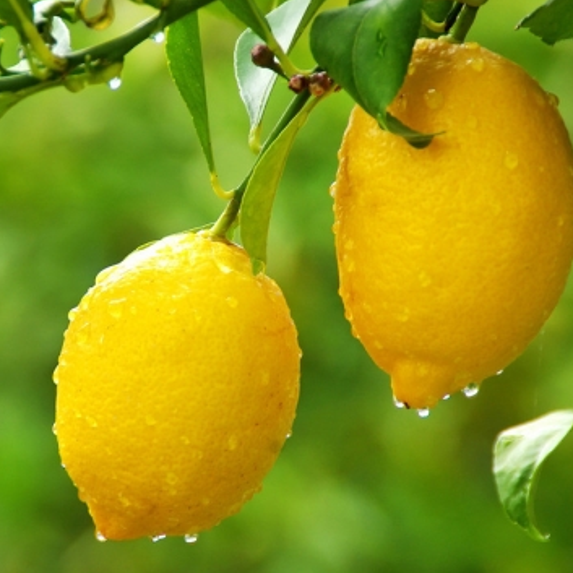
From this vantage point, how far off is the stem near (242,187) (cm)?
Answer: 44.6 centimeters
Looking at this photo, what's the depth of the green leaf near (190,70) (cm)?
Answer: 46.1 centimeters
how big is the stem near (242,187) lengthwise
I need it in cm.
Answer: 4.3 centimeters
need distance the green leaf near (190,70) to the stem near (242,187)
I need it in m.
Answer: 0.036 meters
